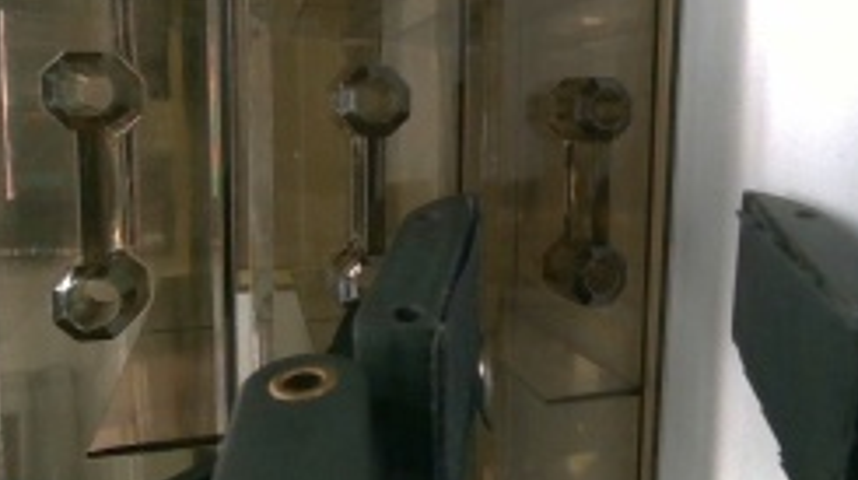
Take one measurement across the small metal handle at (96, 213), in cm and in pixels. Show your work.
True span ≈ 3.5 cm
Opposite edges: (91, 53), (101, 336)
Apparent span = √((101 − 91)² + (336 − 53)²) = 283 px
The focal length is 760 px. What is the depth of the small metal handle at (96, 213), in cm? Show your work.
Distance = focal length × true span / apparent span = 760 × 3.5 / 283 = 9.4 cm
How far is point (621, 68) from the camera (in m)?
0.125
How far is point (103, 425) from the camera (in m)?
0.101
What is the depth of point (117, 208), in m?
0.097
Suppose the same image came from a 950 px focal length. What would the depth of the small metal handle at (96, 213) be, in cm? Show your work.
Distance = focal length × true span / apparent span = 950 × 3.5 / 283 = 11.7 cm
